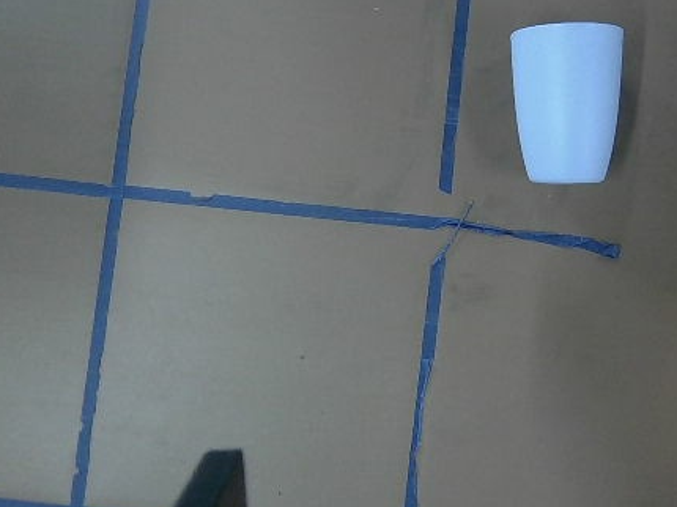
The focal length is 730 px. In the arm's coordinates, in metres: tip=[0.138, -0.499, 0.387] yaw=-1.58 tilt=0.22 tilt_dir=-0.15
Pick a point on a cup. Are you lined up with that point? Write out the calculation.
Cup: at (564, 62)
Spot straight below the gripper: (419, 334)
Gap right in the image ≈ 0.099 m
Gap up in the image ≈ 0.183 m
Image right, in the arm's axes = (cos(yaw), sin(yaw)) = (cos(-1.58), sin(-1.58)) = (-0.009, -1.000)
Image up, in the arm's axes = (-sin(yaw), cos(yaw)) = (1.000, -0.009)
Move = gap right × image right + gap up × image up = 0.099 × (-0.009, -1.000) + 0.183 × (1.000, -0.009) = (0.182, -0.101) m
New position = tip + move = (0.138, -0.499) + (0.182, -0.101) = (0.320, -0.600) m
Distance to move = √(0.182² + (-0.101)²) = 0.208 m
Lined up (within 0.02 m)? 0.208 ≥ 0.02, so no
